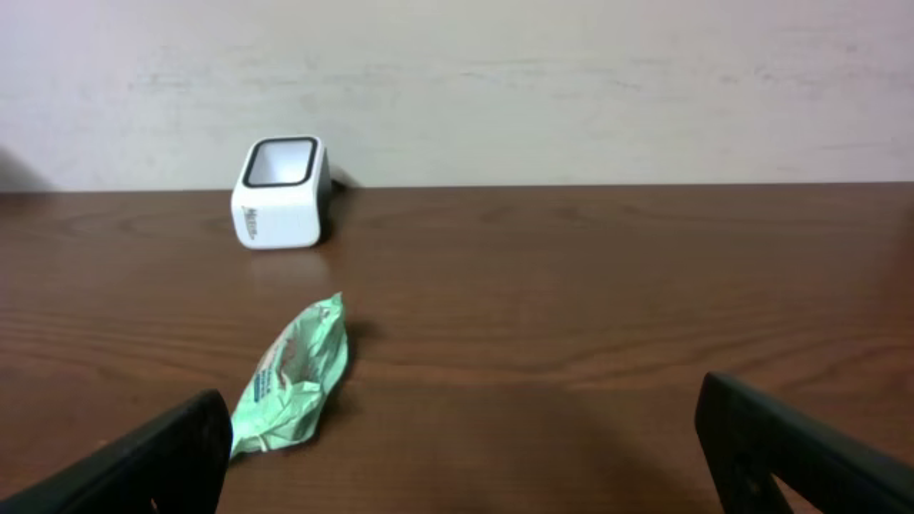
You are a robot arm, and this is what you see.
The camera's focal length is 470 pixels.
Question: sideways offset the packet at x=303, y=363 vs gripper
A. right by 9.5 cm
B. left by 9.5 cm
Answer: B. left by 9.5 cm

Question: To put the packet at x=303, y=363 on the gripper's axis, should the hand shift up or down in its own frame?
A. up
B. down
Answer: B. down

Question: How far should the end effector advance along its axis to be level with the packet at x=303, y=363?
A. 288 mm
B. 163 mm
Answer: B. 163 mm

